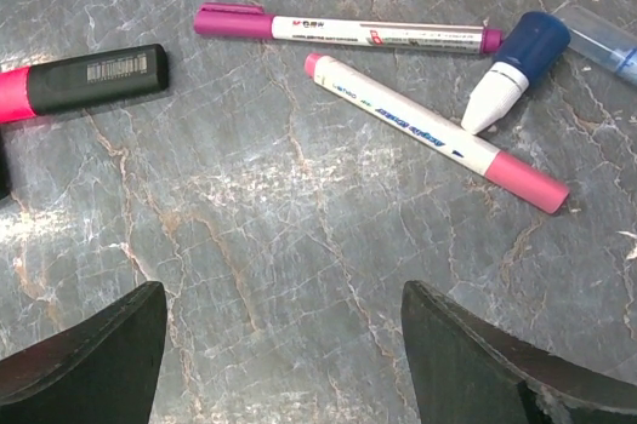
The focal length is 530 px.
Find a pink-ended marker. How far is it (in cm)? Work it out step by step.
Location: (428, 127)
Opposite edges: (307, 60), (562, 202)
Size in pixels = √((562 − 307)² + (202 − 60)²) = 292 px
True size ≈ 12.1 cm
Distance from the camera = focal length × true size ÷ size in pixels = 530 × 12.1 ÷ 292 = 22.0 cm
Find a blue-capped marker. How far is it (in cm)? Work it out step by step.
Location: (535, 43)
Opposite edges: (470, 132), (555, 17)
Size in pixels = √((555 − 470)² + (132 − 17)²) = 143 px
True size ≈ 5.3 cm
Distance from the camera = focal length × true size ÷ size in pixels = 530 × 5.3 ÷ 143 = 19.6 cm
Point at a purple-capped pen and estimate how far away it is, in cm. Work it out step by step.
Location: (243, 21)
Opposite edges: (196, 17), (502, 40)
Size in pixels = √((502 − 196)² + (40 − 17)²) = 307 px
True size ≈ 14.0 cm
Distance from the camera = focal length × true size ÷ size in pixels = 530 × 14.0 ÷ 307 = 24.2 cm
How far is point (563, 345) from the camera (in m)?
0.20
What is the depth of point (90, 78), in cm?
26.2
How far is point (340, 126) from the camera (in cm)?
23.7
